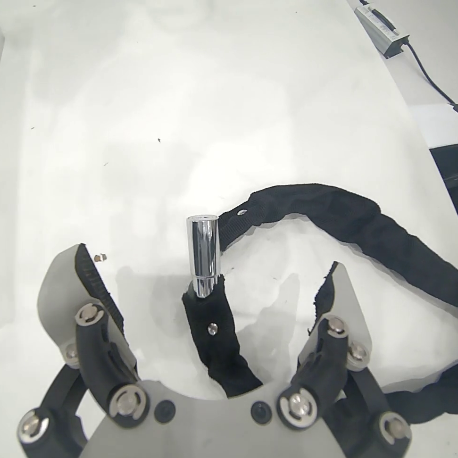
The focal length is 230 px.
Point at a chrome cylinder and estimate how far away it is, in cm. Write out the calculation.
Location: (202, 256)
Edges: (202, 214), (207, 296)
Size in the image = √((207 − 202)² + (296 − 214)²) = 82 px
Actual size ≈ 4.7 cm
Distance = focal length × actual size ÷ size in the image = 230 × 4.7 ÷ 82 = 13.2 cm
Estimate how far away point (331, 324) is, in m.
0.085
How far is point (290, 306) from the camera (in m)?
0.160
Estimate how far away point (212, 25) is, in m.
0.211
